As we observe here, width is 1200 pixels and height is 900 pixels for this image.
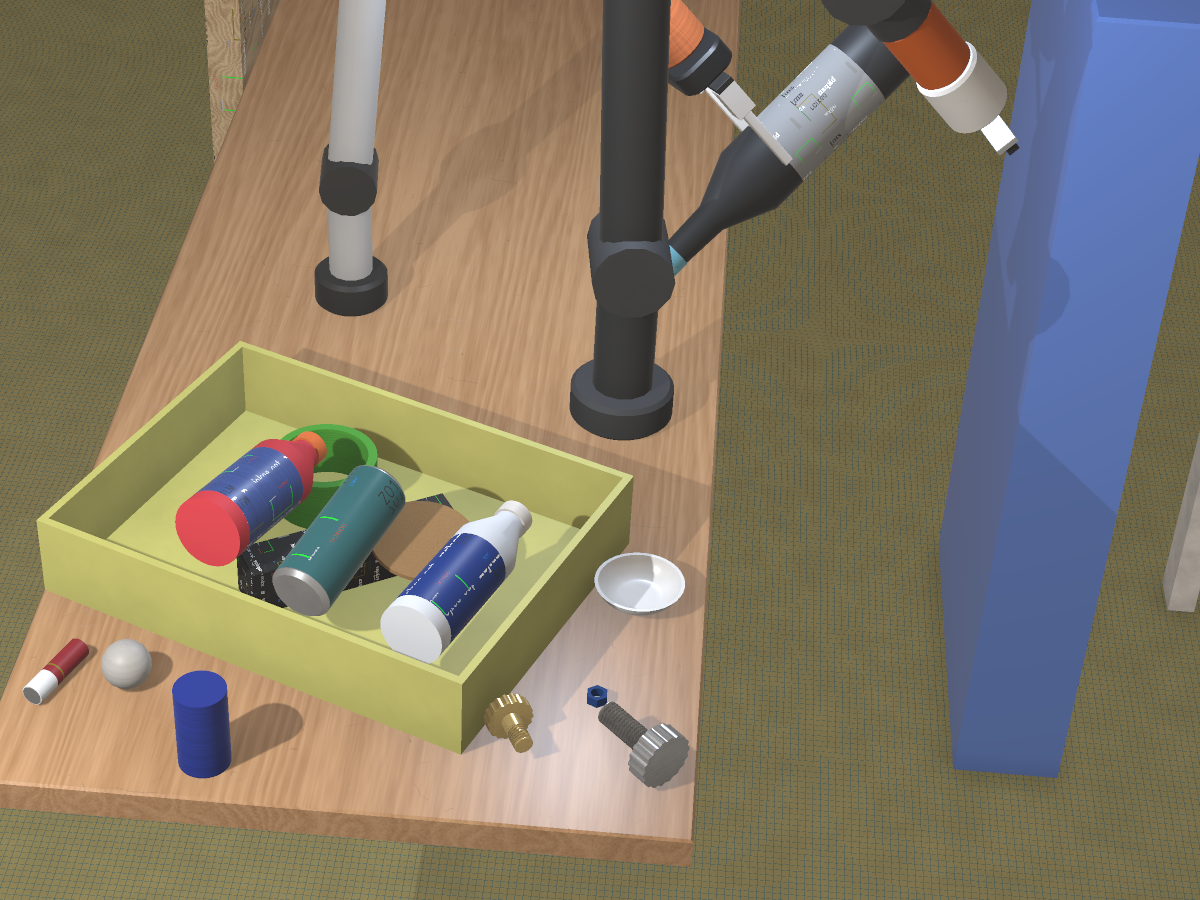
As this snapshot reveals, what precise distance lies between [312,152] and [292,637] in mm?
854

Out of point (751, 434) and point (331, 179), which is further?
point (751, 434)

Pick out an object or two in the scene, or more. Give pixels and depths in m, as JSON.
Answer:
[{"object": "bottle", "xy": [455, 584], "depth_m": 1.892}, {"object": "ball", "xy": [126, 664], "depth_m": 1.887}]

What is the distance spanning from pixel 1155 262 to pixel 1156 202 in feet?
0.258

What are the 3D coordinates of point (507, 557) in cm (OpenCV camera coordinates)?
(-7.5, 8.8, 194.5)

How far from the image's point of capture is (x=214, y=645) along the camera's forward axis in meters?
1.939

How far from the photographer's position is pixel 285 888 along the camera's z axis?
296.1 centimetres

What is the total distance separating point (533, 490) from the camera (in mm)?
2097

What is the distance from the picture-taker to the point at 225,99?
2.926 metres

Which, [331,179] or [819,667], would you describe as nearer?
[331,179]

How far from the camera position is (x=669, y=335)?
2347mm

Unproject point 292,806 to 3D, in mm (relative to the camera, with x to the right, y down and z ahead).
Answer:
(-234, 272, 1819)

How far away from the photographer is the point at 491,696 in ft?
6.208

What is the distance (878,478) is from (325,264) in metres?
1.518

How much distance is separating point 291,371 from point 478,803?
508 mm

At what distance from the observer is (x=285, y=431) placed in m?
2.189

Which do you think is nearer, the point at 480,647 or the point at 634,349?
the point at 480,647

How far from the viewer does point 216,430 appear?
2173 millimetres
